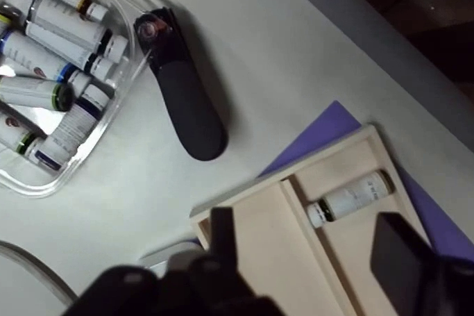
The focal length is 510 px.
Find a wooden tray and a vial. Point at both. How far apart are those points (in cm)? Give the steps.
Wooden tray: pixel (303, 265), depth: about 48.9 cm
Vial: pixel (368, 189), depth: about 44.9 cm
Gap across the image: about 8.9 cm
Depth gap = 48.9 - 44.9 = 4.0 cm
Total distance = sqrt(gap across the image^2 + depth gap^2) = sqrt(8.9^2 + 4.0^2) = 9.8 cm
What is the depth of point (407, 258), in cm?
14.1
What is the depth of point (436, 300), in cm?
11.7
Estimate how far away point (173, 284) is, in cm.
12.6
